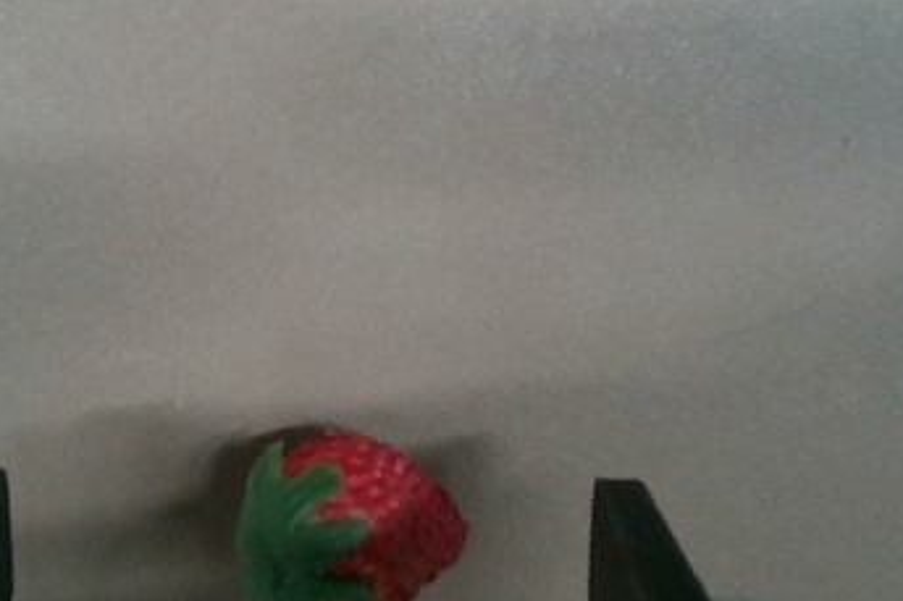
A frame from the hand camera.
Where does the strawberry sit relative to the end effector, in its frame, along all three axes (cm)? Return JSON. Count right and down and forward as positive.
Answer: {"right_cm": 0.8, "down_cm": -0.8, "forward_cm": -1.5}
